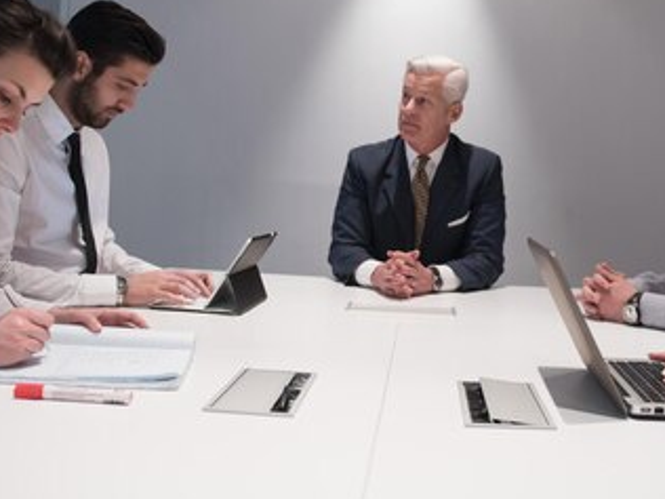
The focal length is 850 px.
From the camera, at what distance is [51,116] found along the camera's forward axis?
2.62 meters

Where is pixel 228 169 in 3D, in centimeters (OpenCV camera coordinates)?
(-56, -44, 466)

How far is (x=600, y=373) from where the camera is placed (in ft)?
5.03

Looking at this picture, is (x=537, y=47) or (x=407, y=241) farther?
(x=537, y=47)

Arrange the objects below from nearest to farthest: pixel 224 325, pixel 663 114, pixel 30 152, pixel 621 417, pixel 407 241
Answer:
pixel 621 417, pixel 224 325, pixel 30 152, pixel 407 241, pixel 663 114

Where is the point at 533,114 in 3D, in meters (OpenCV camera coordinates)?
(1.08, -0.72, 4.45)

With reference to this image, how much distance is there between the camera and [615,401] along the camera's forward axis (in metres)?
1.50

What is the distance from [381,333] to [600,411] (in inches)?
29.3

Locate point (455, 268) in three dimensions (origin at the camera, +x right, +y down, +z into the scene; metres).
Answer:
(0.43, 0.06, 2.95)

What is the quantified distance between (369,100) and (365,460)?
352 cm

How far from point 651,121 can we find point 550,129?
54 cm

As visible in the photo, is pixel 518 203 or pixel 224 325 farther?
pixel 518 203

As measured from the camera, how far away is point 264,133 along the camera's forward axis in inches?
182

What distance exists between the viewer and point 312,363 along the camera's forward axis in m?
1.77

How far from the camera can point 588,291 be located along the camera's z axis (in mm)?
2540

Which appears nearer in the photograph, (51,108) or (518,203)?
(51,108)

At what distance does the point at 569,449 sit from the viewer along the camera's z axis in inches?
49.8

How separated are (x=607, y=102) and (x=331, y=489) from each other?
12.4ft

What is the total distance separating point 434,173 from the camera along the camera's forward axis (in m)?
3.36

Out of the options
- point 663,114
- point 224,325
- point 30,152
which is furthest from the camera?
point 663,114

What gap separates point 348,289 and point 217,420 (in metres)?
1.54

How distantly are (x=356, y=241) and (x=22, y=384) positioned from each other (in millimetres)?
1944

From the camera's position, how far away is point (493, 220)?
3.29 metres
